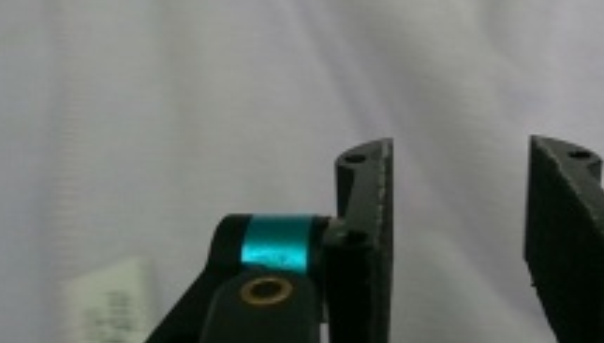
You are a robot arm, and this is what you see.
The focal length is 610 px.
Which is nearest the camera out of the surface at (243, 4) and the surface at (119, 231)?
The surface at (119, 231)
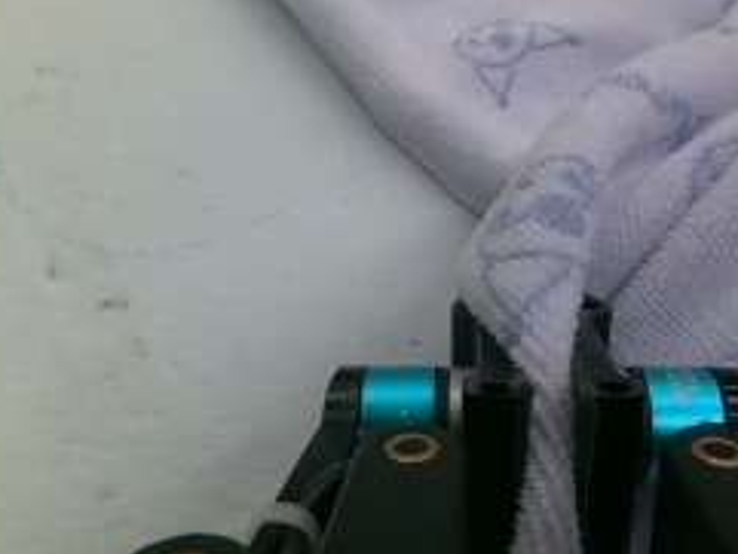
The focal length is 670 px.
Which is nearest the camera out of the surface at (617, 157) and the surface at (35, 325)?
The surface at (617, 157)
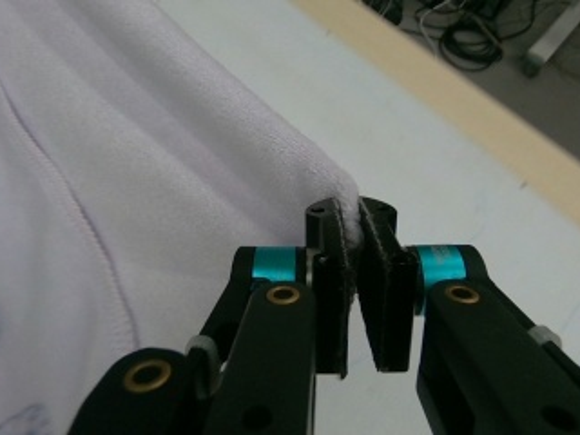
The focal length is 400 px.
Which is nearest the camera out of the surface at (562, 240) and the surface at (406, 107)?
The surface at (562, 240)
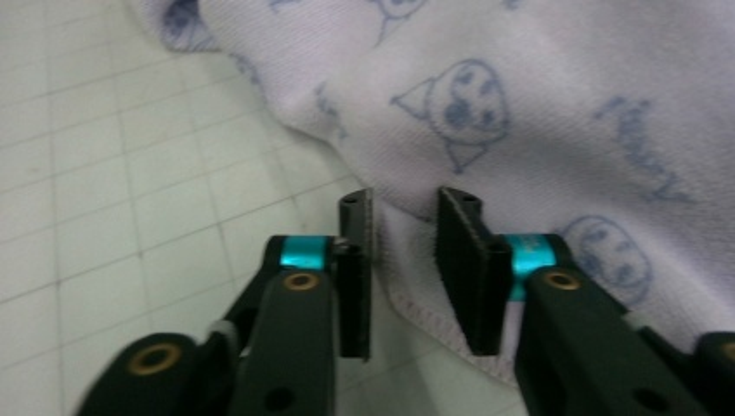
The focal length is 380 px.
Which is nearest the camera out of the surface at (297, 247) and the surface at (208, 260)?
The surface at (297, 247)
